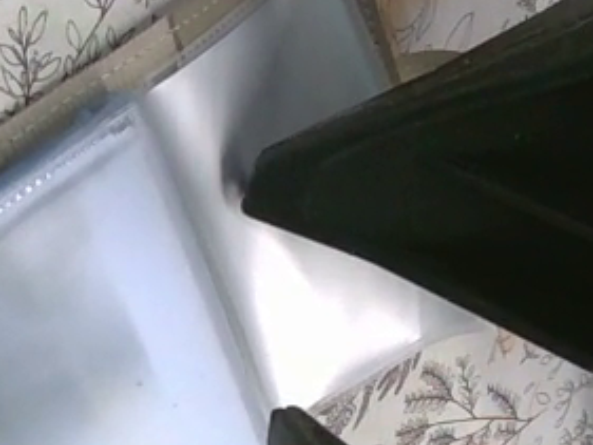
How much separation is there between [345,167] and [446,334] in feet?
0.339

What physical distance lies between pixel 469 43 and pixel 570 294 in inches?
3.97

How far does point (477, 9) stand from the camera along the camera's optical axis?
0.260m

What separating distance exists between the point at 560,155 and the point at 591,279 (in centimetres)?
2.4

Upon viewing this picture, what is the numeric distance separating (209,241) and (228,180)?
0.046ft

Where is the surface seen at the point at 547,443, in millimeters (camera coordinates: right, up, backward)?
(88, -80, -339)

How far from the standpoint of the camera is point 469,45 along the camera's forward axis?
0.260 meters

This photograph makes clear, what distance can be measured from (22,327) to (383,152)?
75mm

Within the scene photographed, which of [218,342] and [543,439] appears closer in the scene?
[218,342]

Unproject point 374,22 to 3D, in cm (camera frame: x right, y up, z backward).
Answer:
(1.7, 4.7, -22.7)

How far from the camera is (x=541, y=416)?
331 mm

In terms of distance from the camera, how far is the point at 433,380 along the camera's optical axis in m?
0.275

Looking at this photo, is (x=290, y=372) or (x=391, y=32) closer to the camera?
(x=290, y=372)

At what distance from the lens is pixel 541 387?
32.7 centimetres

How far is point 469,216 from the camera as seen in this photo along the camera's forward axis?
18.0 centimetres

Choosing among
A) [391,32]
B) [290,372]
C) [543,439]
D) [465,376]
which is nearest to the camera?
[290,372]

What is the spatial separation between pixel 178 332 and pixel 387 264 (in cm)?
4.3

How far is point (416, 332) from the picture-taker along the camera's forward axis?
245 mm

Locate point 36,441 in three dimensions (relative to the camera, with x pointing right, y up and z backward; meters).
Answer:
(-0.047, -0.040, -0.159)

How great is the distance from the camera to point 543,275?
0.181 metres

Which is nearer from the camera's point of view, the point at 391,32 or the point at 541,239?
the point at 541,239

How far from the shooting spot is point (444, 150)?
0.578ft

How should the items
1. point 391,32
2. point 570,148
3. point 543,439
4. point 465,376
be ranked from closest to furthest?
point 570,148 < point 391,32 < point 465,376 < point 543,439
